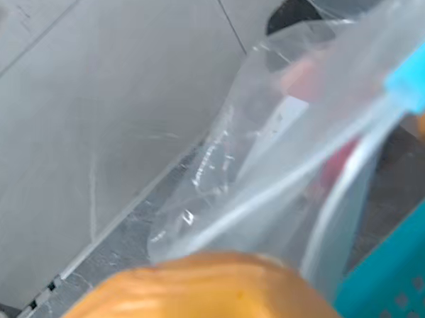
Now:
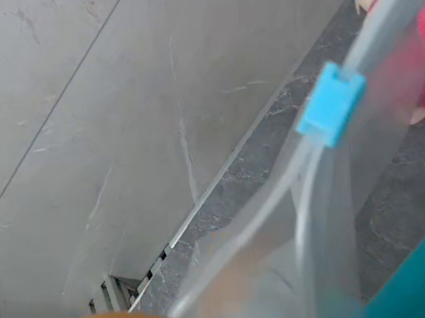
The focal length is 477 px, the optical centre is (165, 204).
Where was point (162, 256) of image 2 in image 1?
[51, 286]
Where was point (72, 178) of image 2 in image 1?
out of view
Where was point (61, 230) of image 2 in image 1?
out of view
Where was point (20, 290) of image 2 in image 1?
out of view
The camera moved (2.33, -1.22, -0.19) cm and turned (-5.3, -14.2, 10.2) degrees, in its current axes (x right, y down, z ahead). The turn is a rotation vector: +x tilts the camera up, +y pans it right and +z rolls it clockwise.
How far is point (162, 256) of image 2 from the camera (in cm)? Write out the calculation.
Match in image 1: (51, 286)
Lens distortion: small, but non-square pixels can throw off triangulation
Estimated depth ~ 62.3 cm
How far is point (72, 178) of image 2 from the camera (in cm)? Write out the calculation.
Match in image 1: out of view, so can't triangulate
Estimated depth ~ 56.8 cm
